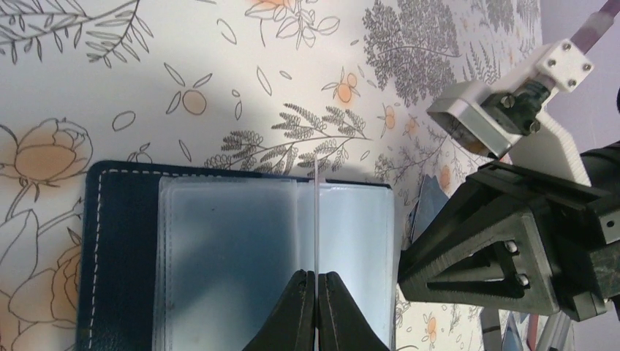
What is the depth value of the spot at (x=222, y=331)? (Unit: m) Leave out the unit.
0.121
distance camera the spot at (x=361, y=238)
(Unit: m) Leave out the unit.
0.167
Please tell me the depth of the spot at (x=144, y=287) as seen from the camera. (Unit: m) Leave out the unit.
0.103
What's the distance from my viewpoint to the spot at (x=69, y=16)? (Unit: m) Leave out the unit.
0.092
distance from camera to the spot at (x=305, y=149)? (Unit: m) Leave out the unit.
0.156
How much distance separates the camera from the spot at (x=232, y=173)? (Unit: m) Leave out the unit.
0.128
